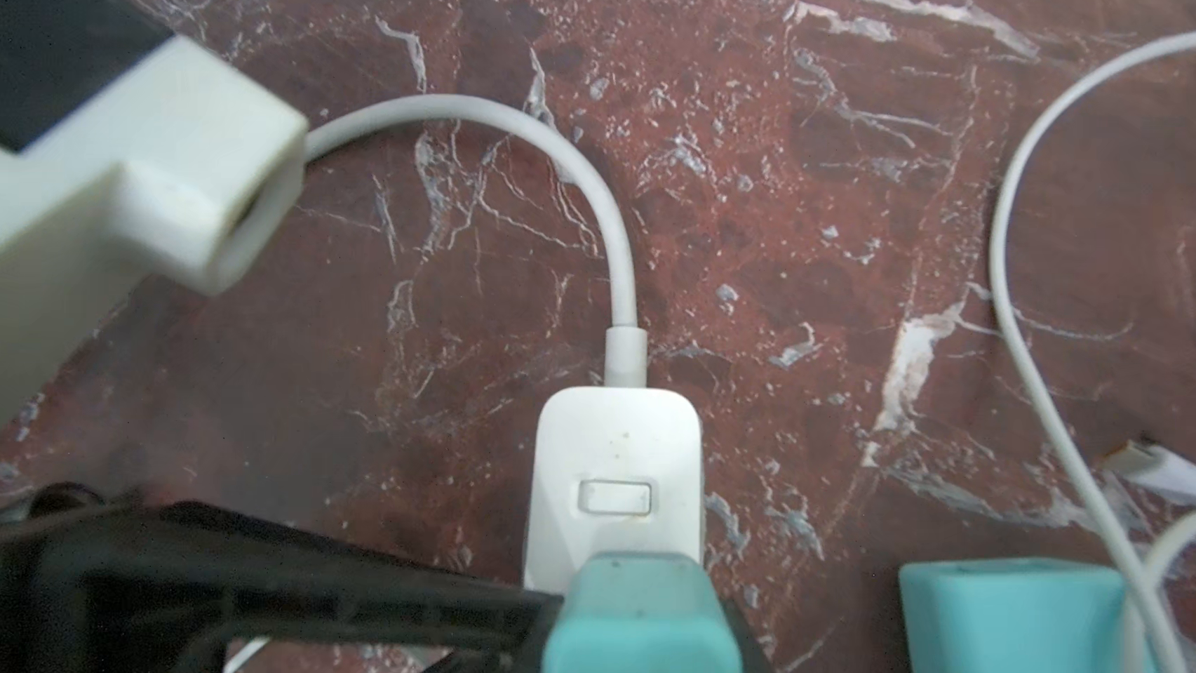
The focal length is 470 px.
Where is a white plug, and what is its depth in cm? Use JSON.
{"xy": [616, 484], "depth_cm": 11.0}
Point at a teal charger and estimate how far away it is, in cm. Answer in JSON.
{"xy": [1009, 624], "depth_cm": 9.9}
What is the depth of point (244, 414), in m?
0.150
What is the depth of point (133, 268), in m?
0.081
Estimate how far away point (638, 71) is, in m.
0.170
